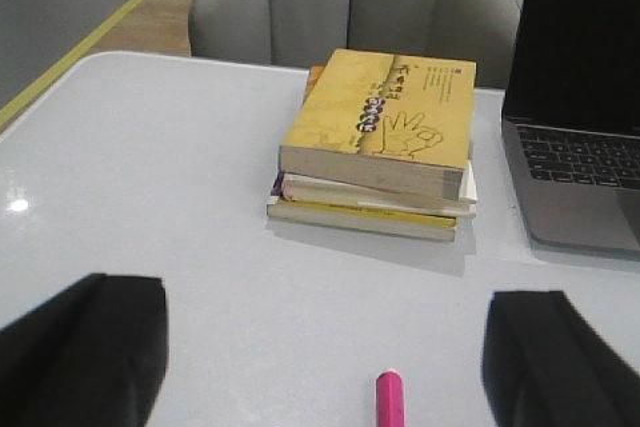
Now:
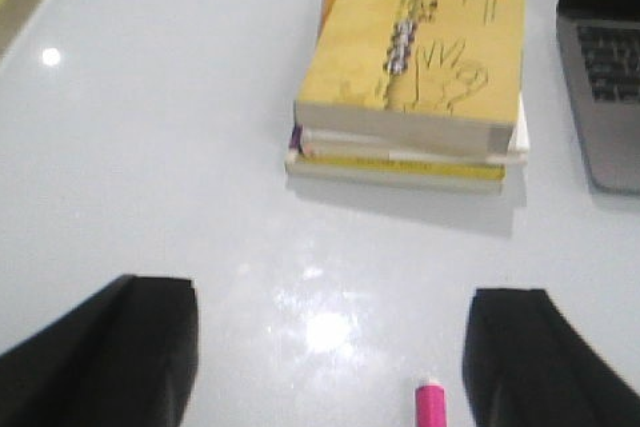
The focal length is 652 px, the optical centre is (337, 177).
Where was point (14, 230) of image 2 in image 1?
[13, 244]
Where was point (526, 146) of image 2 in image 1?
[474, 199]
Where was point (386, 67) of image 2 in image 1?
[358, 126]
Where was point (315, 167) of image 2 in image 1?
[293, 209]
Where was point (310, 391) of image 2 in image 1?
[279, 382]
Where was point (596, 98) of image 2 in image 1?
[534, 177]
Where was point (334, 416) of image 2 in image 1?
[301, 403]
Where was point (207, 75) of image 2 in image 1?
[199, 141]
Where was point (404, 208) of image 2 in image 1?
[369, 248]
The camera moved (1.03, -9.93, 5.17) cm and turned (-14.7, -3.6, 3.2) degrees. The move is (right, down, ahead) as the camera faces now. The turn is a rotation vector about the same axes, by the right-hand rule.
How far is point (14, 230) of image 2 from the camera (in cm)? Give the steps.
Match in image 1: (13, 244)
Lens distortion: small
Without the rotation = (13, 244) rotated by (14.7, 3.6, -3.2) degrees = (61, 93)
Disparity in y = 93 - 230 = -137 px
Pixels from centre = 93 - 177 = -84 px
Depth = (focal length * move down - pixels from centre * move ahead) / disparity = (652 * (-9.93) - (-84) * 5.17) / (-137) = (-6474.36 - (-434.28)) / (-137) = -6040.08 / (-137) = 44.1 cm
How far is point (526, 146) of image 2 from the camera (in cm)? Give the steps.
Match in image 1: (474, 199)
Lens distortion: small
Without the rotation = (474, 199) rotated by (14.7, 3.6, -3.2) degrees = (518, 19)
Disparity in y = 19 - 146 = -127 px
Pixels from centre = 19 - 177 = -158 px
Depth = (focal length * move down - pixels from centre * move ahead) / disparity = (652 * (-9.93) - (-158) * 5.17) / (-127) = (-6474.36 - (-816.86)) / (-127) = -5657.5 / (-127) = 44.5 cm
